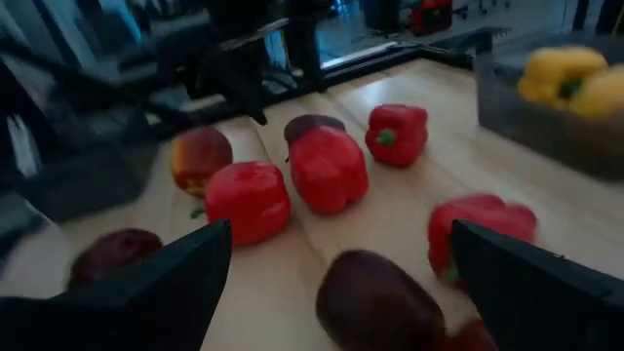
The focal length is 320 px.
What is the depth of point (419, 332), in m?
0.169
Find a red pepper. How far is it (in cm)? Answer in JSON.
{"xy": [397, 135], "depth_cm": 34.9}
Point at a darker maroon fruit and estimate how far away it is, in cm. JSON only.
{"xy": [377, 312], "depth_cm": 17.4}
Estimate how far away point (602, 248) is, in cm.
23.3
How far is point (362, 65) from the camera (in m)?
0.651
